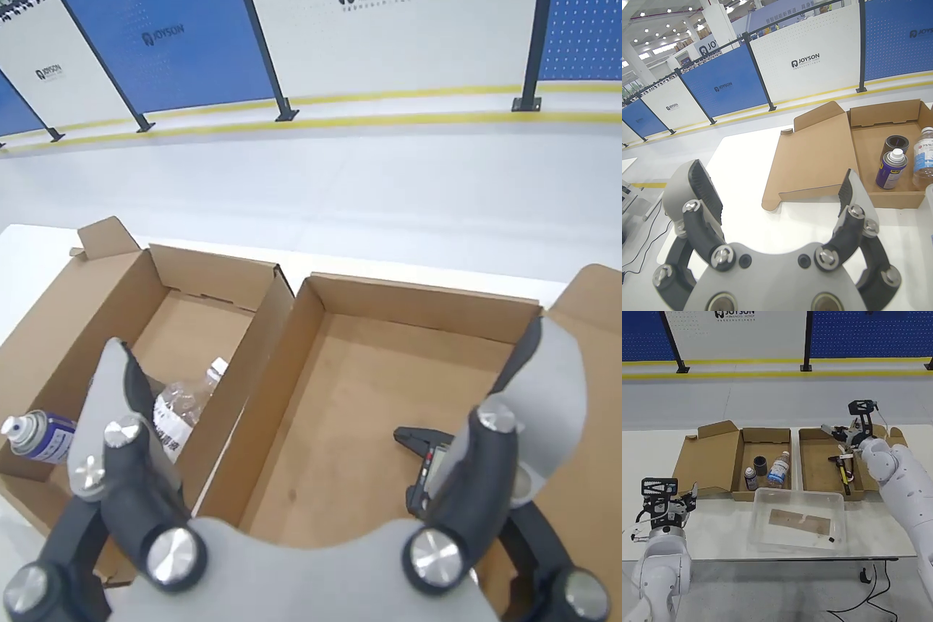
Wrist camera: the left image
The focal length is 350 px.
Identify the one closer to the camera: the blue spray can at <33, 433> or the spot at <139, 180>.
blue spray can at <33, 433>
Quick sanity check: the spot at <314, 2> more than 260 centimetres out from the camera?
No
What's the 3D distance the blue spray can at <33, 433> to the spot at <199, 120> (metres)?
3.070
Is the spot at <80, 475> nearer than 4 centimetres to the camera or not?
No
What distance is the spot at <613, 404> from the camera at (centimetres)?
23.5
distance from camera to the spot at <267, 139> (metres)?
2.375
